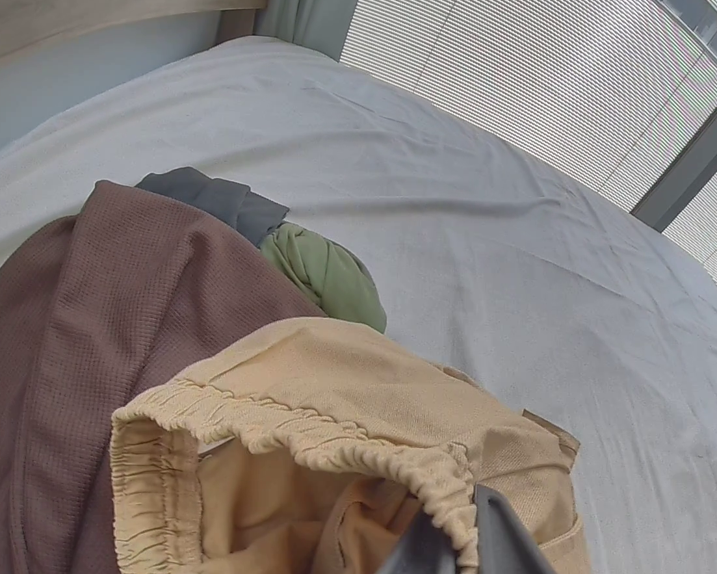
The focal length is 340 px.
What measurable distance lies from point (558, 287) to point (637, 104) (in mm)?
1041

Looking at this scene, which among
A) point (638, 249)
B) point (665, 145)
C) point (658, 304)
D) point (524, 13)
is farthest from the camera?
point (665, 145)

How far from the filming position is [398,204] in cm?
44.5

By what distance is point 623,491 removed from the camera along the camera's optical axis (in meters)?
0.23

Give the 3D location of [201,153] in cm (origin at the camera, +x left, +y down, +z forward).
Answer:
(19.7, -16.0, 40.0)

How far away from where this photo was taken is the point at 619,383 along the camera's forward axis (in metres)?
0.33

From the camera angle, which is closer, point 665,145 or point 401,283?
point 401,283

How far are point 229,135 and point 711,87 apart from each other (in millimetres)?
1560

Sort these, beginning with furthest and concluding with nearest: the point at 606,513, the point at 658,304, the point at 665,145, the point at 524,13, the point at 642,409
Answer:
the point at 665,145 → the point at 524,13 → the point at 658,304 → the point at 642,409 → the point at 606,513

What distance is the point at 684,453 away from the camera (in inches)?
10.38

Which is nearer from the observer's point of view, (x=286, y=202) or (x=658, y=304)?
(x=286, y=202)

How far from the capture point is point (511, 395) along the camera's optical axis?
0.922 ft

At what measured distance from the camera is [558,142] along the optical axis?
3.380ft

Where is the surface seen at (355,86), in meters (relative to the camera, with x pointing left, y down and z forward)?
(0.030, -0.493, 0.788)

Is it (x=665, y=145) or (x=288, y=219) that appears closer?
(x=288, y=219)

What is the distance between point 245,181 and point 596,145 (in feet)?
4.03

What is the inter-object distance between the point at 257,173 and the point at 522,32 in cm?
99.9

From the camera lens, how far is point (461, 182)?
565mm

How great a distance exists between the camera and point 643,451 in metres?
0.26

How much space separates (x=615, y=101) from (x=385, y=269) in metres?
1.18

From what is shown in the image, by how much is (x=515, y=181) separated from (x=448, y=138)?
18.8 cm

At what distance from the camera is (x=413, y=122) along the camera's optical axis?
0.73 metres

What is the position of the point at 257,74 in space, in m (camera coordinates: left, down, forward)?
(0.229, -0.436, 0.657)
